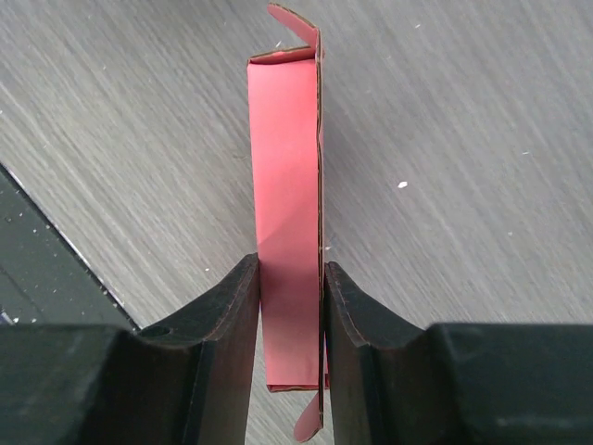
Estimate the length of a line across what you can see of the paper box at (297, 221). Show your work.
True span ≈ 2.4 cm
Endpoints: (256, 222), (322, 221)
Apparent span = √((322 − 256)² + (222 − 221)²) = 66 px
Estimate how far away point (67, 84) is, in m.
0.208
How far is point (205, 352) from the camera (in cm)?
5.4
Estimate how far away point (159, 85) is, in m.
0.212
